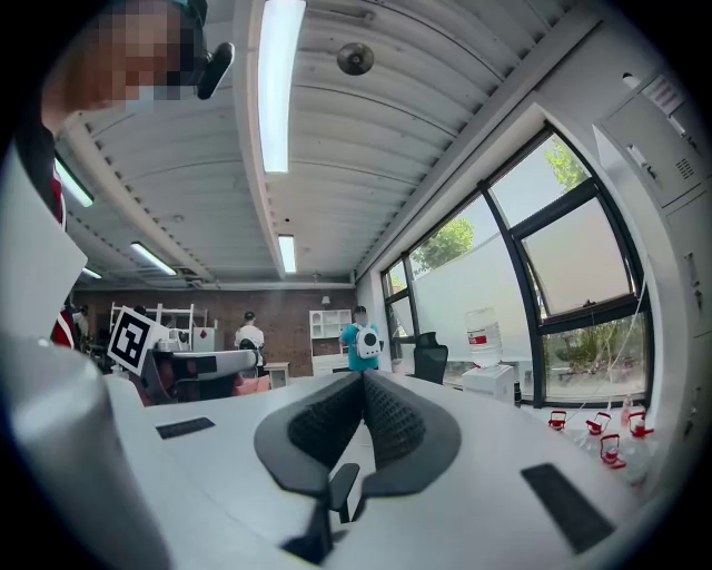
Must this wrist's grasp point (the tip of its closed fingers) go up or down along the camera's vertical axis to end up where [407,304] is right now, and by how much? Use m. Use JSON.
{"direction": "down", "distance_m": 0.301}

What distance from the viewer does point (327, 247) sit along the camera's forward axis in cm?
349.5

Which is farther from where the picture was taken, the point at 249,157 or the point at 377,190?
the point at 377,190

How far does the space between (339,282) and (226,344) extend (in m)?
3.665

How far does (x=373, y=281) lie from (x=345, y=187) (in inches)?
97.46

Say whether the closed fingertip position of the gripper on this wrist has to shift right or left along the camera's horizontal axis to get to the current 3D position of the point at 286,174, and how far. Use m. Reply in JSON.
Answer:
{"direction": "left", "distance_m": 0.848}

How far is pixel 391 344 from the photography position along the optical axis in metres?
3.833

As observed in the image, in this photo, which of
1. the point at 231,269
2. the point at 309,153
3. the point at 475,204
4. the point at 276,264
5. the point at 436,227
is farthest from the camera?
the point at 231,269

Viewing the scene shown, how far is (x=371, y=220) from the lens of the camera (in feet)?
9.140

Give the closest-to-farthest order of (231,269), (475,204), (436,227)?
(475,204), (436,227), (231,269)

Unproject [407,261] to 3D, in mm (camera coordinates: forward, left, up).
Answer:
(3201, -977, 508)

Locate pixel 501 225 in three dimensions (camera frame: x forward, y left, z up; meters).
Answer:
(1.360, -1.467, 0.631)

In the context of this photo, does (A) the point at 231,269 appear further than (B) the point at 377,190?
Yes

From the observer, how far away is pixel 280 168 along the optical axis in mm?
1236

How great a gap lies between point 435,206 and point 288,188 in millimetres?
1952

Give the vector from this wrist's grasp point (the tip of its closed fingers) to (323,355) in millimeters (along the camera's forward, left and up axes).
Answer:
(4011, 885, -1718)

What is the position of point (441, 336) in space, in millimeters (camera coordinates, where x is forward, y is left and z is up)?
(2402, -1291, -772)

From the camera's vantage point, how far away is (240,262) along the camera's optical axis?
357.6cm

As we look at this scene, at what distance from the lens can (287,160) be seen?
1.178 m

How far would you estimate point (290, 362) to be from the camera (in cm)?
411.4

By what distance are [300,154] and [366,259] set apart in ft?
9.171

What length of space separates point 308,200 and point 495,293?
2.656 m

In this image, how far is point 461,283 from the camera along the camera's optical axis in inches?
80.86

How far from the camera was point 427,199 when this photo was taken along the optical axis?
2033mm

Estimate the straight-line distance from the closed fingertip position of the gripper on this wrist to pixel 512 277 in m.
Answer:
2.060

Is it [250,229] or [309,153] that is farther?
[250,229]

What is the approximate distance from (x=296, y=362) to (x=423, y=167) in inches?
193.71
